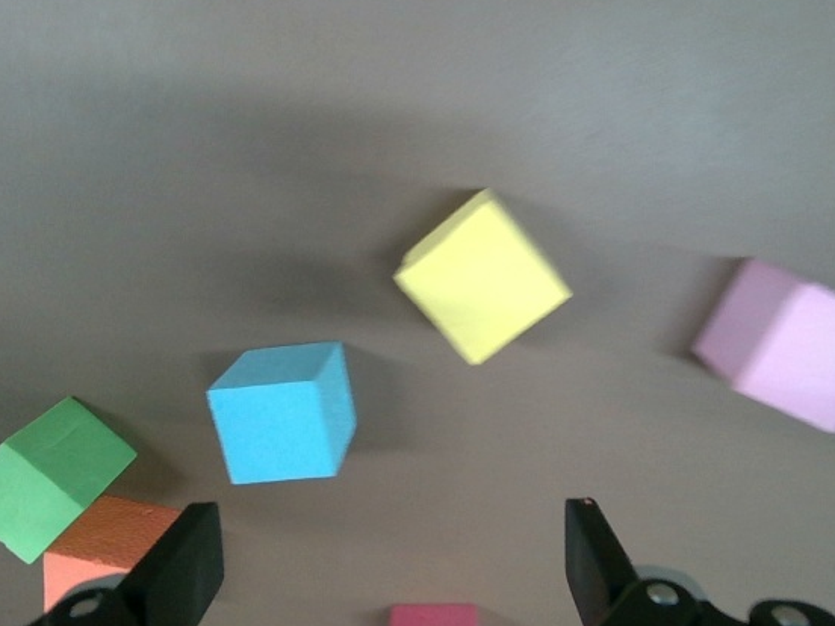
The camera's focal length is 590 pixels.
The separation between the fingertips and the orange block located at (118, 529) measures 12.2 inches.
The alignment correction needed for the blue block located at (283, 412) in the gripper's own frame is 2.7 inches to the left and 0.8 inches down.
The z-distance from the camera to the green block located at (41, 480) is 13.2 inches.
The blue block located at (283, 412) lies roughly 6.4 inches from the fingertips.
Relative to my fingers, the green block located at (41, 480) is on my left.
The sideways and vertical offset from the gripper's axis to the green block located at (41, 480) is 8.5 inches to the left and 2.7 inches down.
